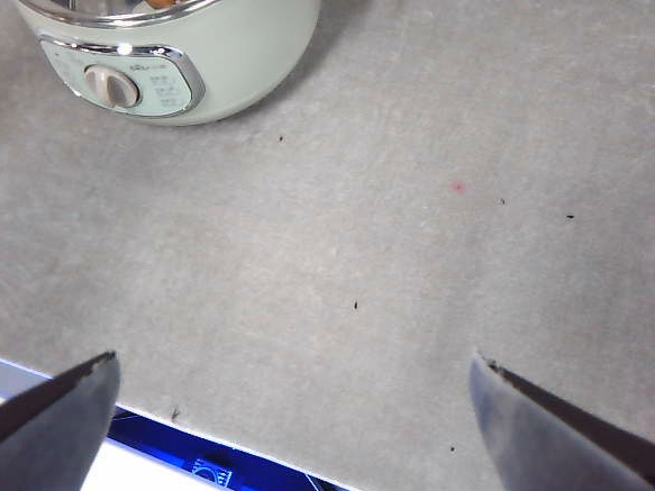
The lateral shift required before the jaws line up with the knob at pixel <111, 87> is 5.5 inches to the left.
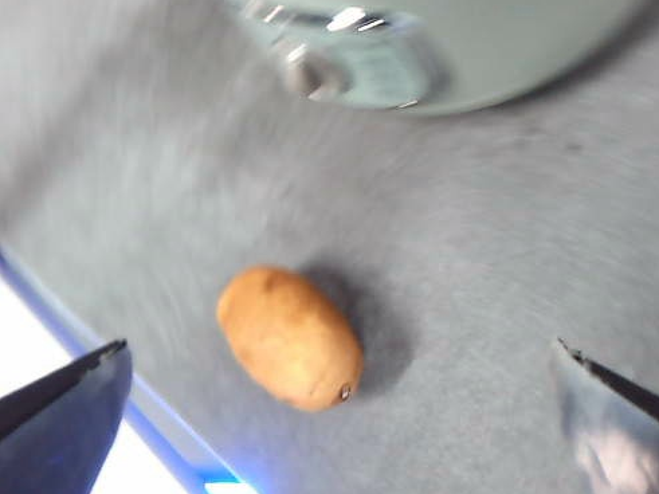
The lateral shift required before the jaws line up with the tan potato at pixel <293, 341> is 1.2 inches to the left.
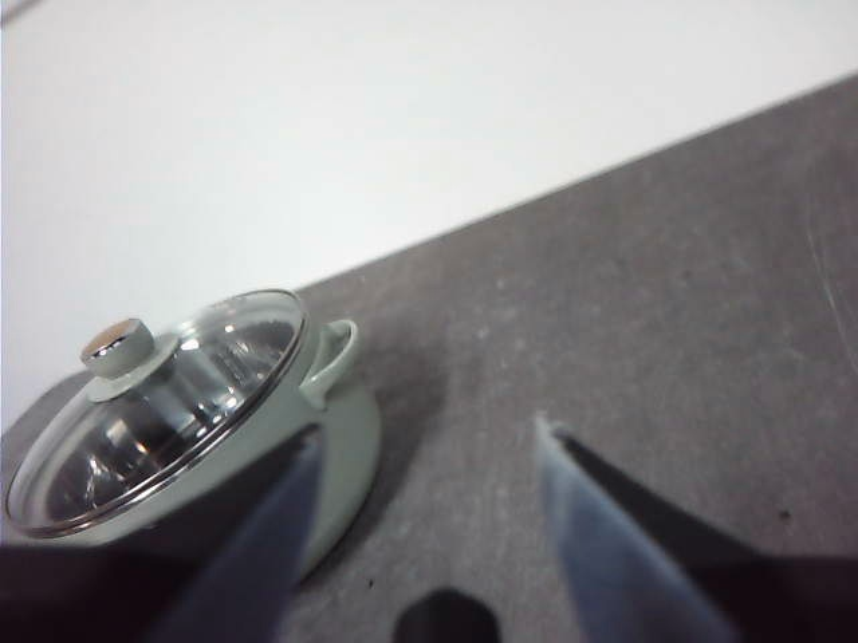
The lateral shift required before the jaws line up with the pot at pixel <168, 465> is 6.1 inches to the left.
